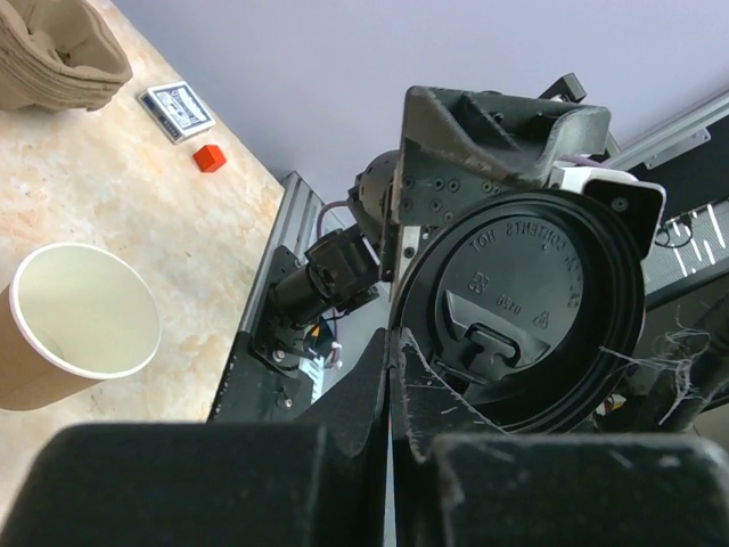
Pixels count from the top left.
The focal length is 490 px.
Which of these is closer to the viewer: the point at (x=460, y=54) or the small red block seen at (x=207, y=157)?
The small red block seen at (x=207, y=157).
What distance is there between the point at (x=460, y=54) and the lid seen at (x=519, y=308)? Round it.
About 65 cm.
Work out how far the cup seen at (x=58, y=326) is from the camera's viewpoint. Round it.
About 36 cm.
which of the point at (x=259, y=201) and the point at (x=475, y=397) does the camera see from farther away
The point at (x=259, y=201).
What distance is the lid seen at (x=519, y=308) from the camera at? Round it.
About 17 cm.
